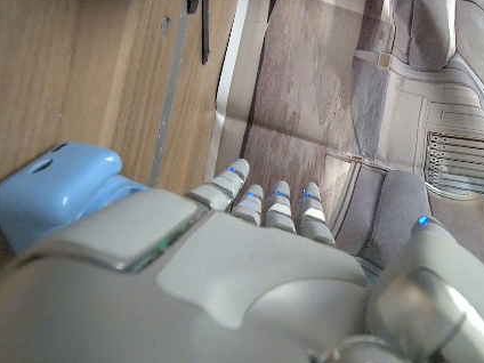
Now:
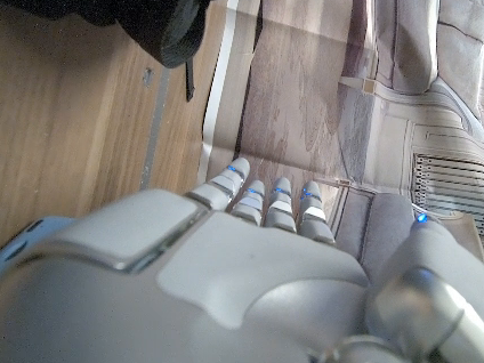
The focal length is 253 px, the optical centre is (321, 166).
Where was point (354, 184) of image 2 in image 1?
[366, 160]
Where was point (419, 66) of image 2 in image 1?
[437, 42]
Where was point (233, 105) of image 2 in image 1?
[246, 75]
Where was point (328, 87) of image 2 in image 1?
[342, 60]
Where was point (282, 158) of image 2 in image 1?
[295, 130]
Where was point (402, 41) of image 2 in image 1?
[420, 15]
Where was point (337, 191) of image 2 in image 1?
[349, 166]
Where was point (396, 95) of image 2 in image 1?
[412, 71]
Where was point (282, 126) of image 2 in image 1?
[295, 98]
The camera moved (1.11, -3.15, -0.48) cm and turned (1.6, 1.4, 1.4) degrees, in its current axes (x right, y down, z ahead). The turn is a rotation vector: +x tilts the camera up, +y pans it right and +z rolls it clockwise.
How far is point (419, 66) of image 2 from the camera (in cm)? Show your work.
In image 1: (437, 42)
Lens distortion: small, but non-square pixels can throw off triangulation
Depth by eye ≈ 53.3 cm
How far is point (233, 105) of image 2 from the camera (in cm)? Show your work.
In image 1: (246, 75)
Lens distortion: small, but non-square pixels can throw off triangulation
Depth by eye ≈ 44.1 cm
